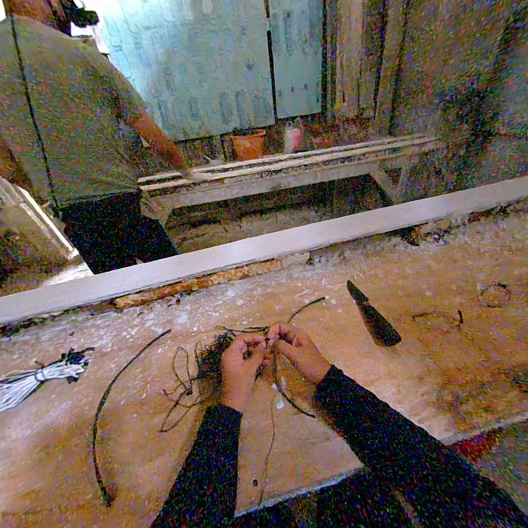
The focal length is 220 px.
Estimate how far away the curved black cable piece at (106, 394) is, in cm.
43.5
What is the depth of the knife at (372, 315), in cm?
52.1
